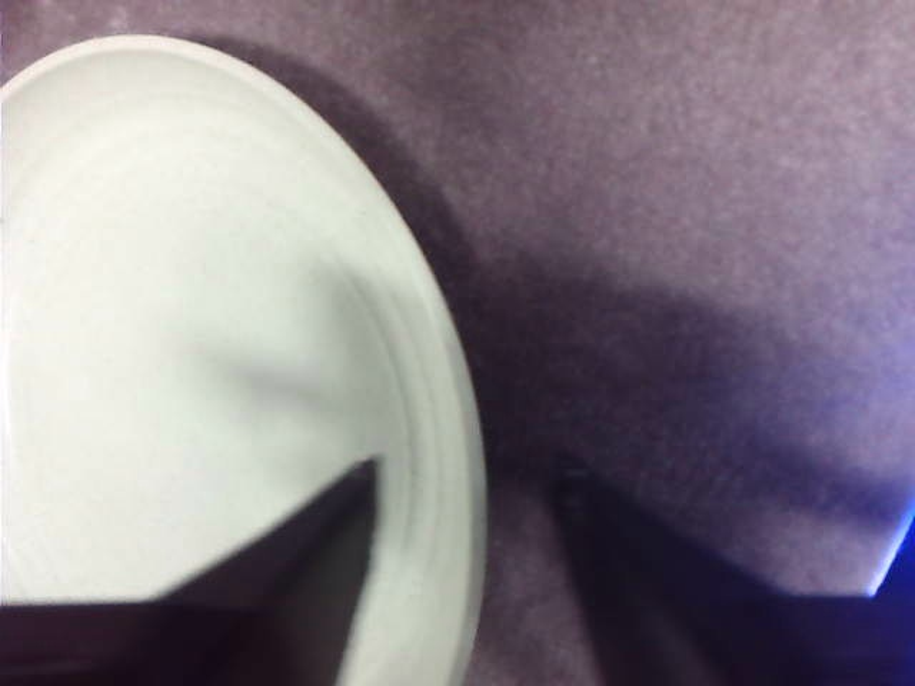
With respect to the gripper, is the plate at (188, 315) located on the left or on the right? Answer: Left, as far as I can tell.
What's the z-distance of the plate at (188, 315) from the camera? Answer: About 172 mm.
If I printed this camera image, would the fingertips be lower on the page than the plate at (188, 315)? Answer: Yes.
